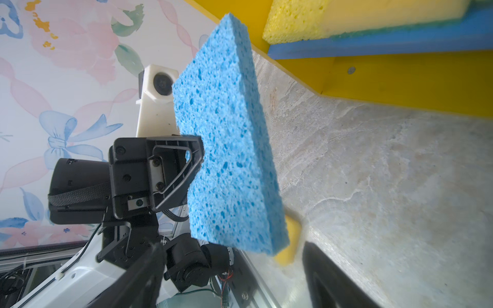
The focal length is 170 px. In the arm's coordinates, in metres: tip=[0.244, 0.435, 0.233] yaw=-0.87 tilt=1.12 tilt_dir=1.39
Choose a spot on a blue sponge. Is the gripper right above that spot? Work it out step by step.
Blue sponge: pixel (235, 204)
Going straight down, the gripper lands at: (363, 227)
Error right in the image ≈ 0.008 m (measured parallel to the ground, though from here the point appears left of the landing spot)
Error up in the image ≈ 0.023 m
Image right, in the arm's axes = (cos(yaw), sin(yaw)) = (cos(-0.87), sin(-0.87)) = (0.645, -0.764)
Image up, in the arm's axes = (-sin(yaw), cos(yaw)) = (0.764, 0.645)
Move = error right × image right + error up × image up = 0.008 × (0.645, -0.764) + 0.023 × (0.764, 0.645) = (0.023, 0.009) m
New position = tip + move = (0.244, 0.435) + (0.023, 0.009) = (0.267, 0.444) m
Length of the move = √(0.023² + 0.009²) = 0.025 m
Lined up (within 0.02 m)? 0.025 ≥ 0.02, so no
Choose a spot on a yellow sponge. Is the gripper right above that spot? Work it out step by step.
Yellow sponge: pixel (285, 258)
Going straight down, the gripper lands at: (363, 227)
Error right in the image ≈ -0.113 m
Error up in the image ≈ -0.049 m
Image right, in the arm's axes = (cos(yaw), sin(yaw)) = (cos(-0.87), sin(-0.87)) = (0.645, -0.764)
Image up, in the arm's axes = (-sin(yaw), cos(yaw)) = (0.764, 0.645)
Move = error right × image right + error up × image up = -0.113 × (0.645, -0.764) + (-0.049) × (0.764, 0.645) = (-0.110, 0.055) m
New position = tip + move = (0.244, 0.435) + (-0.110, 0.055) = (0.134, 0.490) m
Length of the move = √((-0.110)² + 0.055²) = 0.123 m
Lined up (within 0.02 m)? 0.123 ≥ 0.02, so no
